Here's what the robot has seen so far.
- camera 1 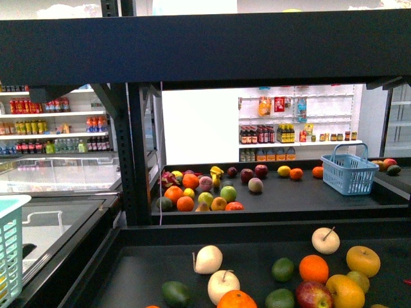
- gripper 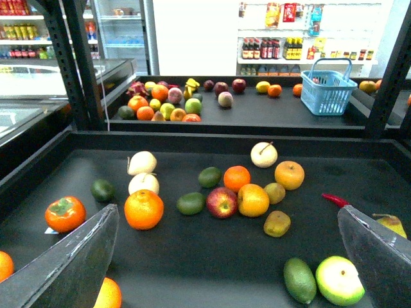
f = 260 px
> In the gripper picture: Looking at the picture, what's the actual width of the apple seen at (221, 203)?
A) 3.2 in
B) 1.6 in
A
